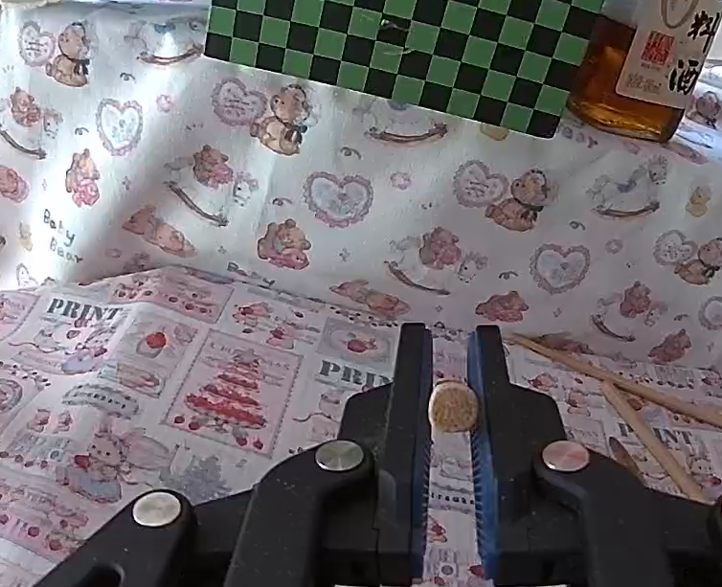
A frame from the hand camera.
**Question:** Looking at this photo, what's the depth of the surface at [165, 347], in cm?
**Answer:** 30.5

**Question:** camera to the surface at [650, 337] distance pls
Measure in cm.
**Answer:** 35.8

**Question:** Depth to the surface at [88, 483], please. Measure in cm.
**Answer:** 22.7

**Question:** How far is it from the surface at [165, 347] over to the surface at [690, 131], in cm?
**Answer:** 35.1

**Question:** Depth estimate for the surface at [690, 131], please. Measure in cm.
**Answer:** 33.4

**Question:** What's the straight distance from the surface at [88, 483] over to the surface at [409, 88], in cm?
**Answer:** 22.9

